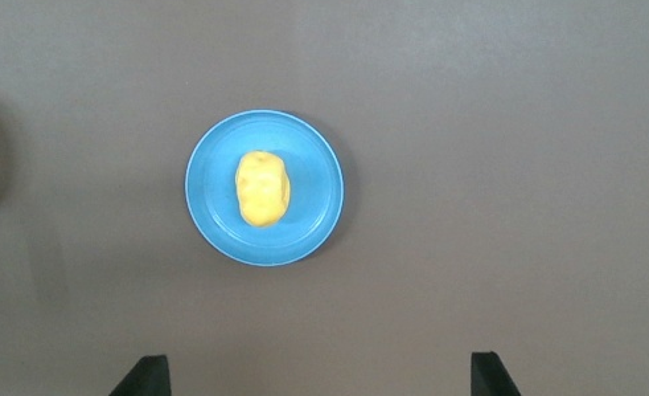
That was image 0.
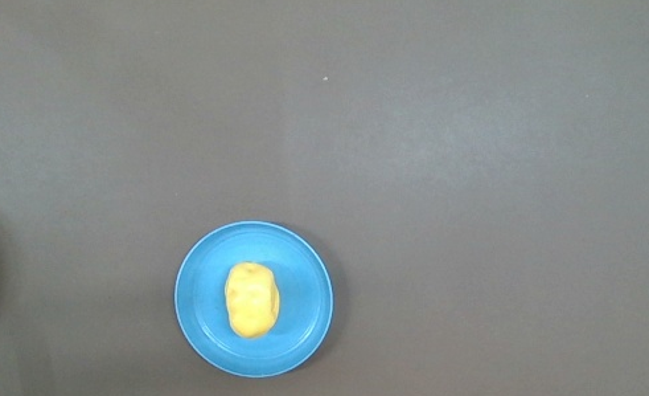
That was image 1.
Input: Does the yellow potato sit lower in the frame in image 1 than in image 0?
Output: yes
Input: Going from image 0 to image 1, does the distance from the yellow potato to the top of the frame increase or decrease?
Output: increase
